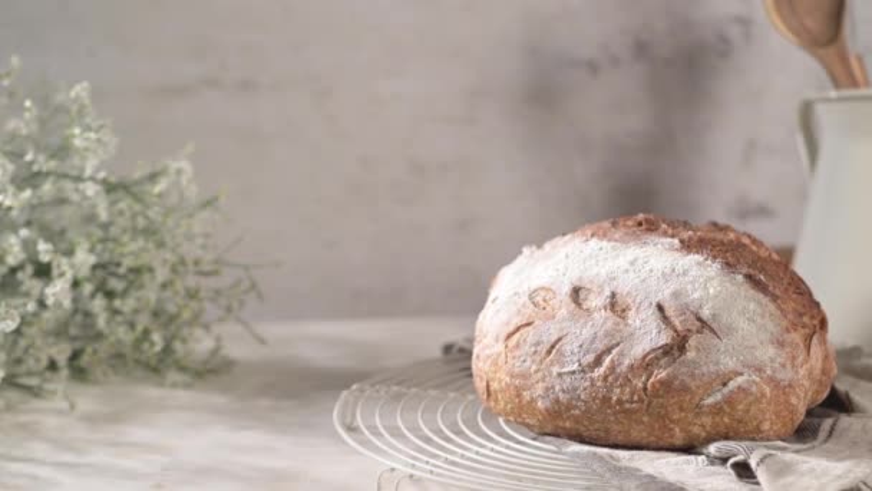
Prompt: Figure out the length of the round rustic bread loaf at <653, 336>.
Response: Taking its longest dimension, the round rustic bread loaf at <653, 336> measures about 215 mm.

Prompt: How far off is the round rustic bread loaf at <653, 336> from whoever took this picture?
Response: The depth at the round rustic bread loaf at <653, 336> is 978 mm.

